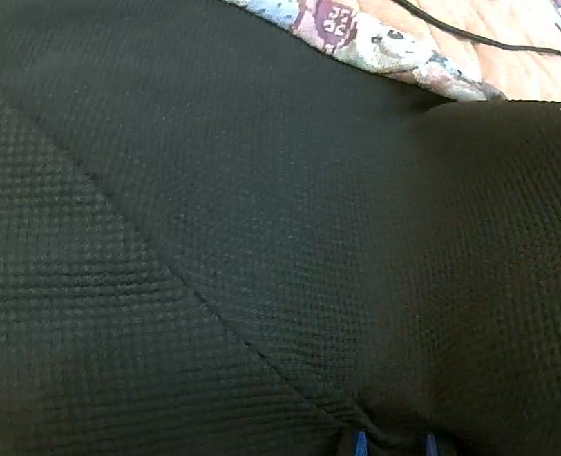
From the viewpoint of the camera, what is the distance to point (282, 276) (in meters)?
0.114

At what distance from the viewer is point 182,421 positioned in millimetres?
89

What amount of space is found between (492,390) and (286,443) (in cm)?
5.4

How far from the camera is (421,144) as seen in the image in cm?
15.2

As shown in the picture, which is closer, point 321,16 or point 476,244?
point 476,244

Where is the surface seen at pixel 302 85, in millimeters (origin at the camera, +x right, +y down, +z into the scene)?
(5, -51, 146)

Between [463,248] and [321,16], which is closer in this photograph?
[463,248]

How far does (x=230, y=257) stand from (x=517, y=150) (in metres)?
0.088

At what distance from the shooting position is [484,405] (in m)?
0.088

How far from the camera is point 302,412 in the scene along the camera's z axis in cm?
10.1

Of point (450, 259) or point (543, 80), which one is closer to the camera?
point (450, 259)

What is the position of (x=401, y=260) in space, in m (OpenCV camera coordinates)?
(0.037, 0.010, 0.128)

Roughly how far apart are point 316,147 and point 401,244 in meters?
0.042

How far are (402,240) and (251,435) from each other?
2.97 inches

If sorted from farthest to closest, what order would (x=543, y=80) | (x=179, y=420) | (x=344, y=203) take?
(x=543, y=80) → (x=344, y=203) → (x=179, y=420)

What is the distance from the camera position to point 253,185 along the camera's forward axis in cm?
12.1

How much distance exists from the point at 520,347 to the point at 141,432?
90 millimetres

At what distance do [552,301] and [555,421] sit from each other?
0.028 m

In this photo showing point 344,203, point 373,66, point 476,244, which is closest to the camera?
point 476,244

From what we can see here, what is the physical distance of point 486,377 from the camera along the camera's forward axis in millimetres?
90

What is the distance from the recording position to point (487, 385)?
0.089 meters

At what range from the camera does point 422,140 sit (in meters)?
0.153

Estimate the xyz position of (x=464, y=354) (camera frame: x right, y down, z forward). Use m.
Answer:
(0.047, 0.032, 0.098)
